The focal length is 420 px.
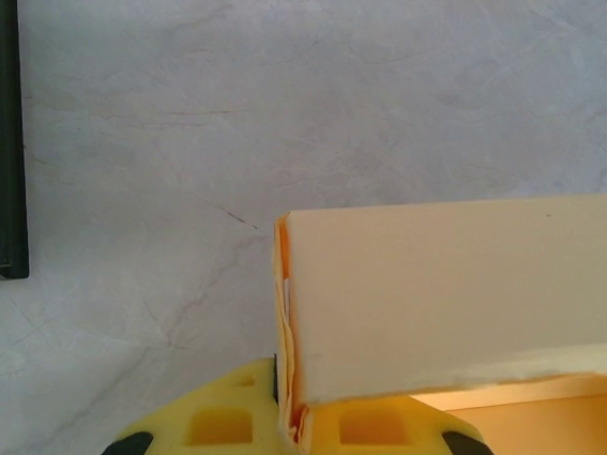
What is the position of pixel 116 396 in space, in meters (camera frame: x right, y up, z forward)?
(-0.079, -0.071, 0.173)

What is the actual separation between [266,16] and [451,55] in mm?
151

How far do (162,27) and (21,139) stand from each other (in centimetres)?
9.3

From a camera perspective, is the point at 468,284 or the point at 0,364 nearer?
the point at 468,284

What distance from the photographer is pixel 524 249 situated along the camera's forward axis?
0.08 m

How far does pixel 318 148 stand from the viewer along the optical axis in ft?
0.81

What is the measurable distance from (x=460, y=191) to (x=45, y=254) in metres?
0.25

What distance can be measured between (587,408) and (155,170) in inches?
7.93

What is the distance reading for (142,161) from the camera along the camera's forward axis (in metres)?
0.20

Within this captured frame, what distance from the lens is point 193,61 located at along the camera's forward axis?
0.22 m

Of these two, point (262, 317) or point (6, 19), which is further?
point (262, 317)

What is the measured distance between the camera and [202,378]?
19.0 centimetres

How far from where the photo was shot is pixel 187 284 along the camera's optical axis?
19.7cm

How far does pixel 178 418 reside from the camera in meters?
0.07

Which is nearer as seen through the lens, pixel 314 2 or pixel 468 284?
pixel 468 284

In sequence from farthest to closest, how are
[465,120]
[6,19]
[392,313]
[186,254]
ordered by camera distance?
[465,120], [186,254], [6,19], [392,313]

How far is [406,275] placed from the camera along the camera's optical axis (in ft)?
0.24

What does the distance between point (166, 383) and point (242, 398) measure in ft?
0.42

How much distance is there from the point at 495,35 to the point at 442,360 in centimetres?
36.6

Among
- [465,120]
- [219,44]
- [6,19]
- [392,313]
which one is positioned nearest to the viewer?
[392,313]

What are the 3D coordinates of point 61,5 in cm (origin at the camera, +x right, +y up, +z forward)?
(-11.7, 10.7, 19.8)

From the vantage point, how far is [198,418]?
67 millimetres

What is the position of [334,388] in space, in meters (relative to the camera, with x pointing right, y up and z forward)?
(0.004, -0.023, 0.060)
